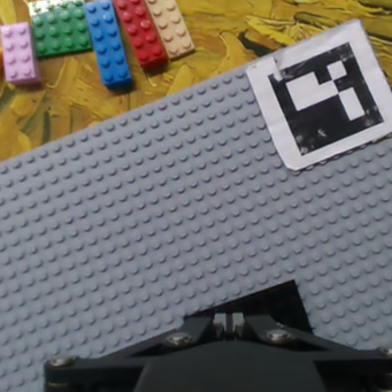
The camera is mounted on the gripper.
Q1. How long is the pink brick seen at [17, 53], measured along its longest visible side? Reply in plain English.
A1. About 1.4 in.

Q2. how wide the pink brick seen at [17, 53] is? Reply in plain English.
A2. About 0.7 in.

